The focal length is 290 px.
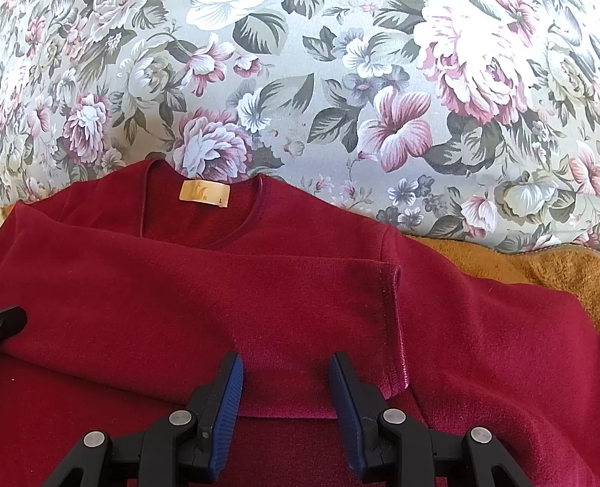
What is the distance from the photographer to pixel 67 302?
13.8cm

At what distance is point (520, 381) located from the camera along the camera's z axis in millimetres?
93

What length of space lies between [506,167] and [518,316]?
0.437 ft

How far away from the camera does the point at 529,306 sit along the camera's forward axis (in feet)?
0.43

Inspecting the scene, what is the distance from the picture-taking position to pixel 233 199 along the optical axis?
0.24m

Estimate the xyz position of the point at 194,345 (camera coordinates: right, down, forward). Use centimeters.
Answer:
(-4.7, 4.5, 12.0)

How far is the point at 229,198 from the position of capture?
0.783 ft

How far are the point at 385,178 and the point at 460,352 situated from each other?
0.484 ft

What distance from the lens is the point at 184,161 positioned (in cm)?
24.2

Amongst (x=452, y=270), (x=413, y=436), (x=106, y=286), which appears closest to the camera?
(x=413, y=436)

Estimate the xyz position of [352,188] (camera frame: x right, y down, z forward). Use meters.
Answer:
(0.042, -0.045, 0.233)

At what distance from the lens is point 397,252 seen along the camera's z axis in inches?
7.31

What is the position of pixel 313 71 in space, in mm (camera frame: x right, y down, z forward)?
(12, -138, 205)

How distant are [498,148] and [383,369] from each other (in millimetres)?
201

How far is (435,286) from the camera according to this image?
0.520 feet

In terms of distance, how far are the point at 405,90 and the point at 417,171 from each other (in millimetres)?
66

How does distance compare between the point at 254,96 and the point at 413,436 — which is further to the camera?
the point at 254,96

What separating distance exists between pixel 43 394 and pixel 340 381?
0.475ft

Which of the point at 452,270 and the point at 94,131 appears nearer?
the point at 452,270

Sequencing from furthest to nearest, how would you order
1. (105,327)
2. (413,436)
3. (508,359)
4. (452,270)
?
(452,270) > (105,327) > (508,359) > (413,436)

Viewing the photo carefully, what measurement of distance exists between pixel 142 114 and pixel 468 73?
284mm

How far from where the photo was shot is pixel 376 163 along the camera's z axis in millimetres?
218

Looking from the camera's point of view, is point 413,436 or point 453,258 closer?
point 413,436
